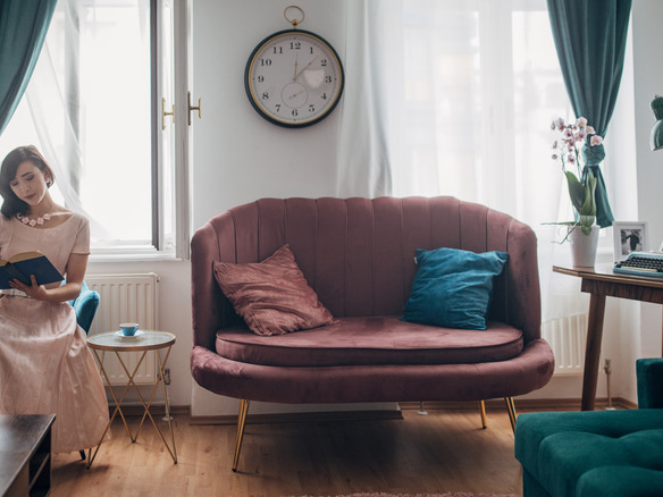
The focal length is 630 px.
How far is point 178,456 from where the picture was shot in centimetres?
267

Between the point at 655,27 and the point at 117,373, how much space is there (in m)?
3.29

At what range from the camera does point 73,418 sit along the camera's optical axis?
7.94ft

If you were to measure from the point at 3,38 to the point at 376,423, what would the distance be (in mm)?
2593

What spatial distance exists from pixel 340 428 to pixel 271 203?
1128 mm

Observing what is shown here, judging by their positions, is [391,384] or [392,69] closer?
[391,384]

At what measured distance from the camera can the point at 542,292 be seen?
3.28 metres

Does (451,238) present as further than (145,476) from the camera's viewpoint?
Yes

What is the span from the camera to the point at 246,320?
2619 millimetres

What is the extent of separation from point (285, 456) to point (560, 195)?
1905mm

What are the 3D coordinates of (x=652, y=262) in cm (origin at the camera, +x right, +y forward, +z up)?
(129, 253, -6)

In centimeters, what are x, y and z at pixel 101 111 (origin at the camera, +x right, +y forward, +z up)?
(-121, 336, 72)

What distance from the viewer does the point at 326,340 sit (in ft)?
7.99

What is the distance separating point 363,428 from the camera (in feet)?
9.95

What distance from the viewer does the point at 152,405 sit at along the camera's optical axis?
326 centimetres

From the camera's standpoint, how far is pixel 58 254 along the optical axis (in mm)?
2666

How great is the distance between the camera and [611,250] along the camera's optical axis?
338cm

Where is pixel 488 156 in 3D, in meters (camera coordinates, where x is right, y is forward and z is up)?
(0.82, 3.29, 0.48)

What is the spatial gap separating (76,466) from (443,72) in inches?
98.9

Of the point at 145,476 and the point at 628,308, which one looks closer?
the point at 145,476

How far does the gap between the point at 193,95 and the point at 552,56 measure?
189cm
